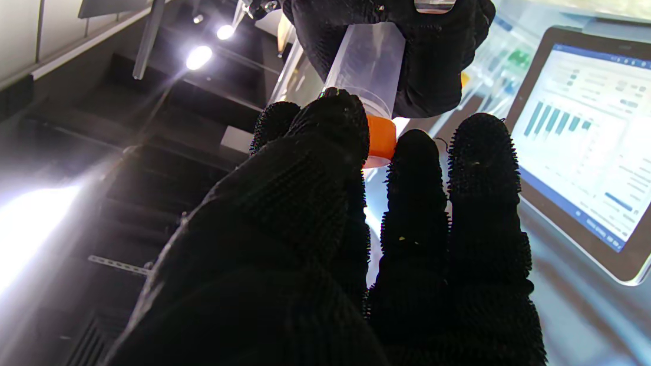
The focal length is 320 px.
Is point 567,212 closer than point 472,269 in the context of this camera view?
No

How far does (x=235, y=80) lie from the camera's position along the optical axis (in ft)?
15.00

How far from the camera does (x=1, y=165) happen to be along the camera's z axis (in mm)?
2939

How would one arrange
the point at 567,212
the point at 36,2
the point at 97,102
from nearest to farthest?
the point at 567,212 < the point at 36,2 < the point at 97,102

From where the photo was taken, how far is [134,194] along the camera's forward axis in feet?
10.65

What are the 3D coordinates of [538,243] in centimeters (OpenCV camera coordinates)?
(42.4, 12.0, 63.3)

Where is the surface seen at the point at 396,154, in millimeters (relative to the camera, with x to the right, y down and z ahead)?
(30, -12, 134)

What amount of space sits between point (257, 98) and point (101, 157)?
6.740 ft

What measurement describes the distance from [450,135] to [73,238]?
300.1cm

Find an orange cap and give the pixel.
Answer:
[380, 141]

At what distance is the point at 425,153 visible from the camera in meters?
0.13

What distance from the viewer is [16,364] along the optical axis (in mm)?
1845

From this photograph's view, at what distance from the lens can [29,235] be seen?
2227 mm

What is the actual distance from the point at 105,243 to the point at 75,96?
2.24m

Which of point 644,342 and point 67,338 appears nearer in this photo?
point 644,342

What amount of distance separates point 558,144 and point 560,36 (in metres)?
0.28

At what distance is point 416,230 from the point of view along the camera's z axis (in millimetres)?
127

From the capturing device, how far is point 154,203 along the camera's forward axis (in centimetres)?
328.6
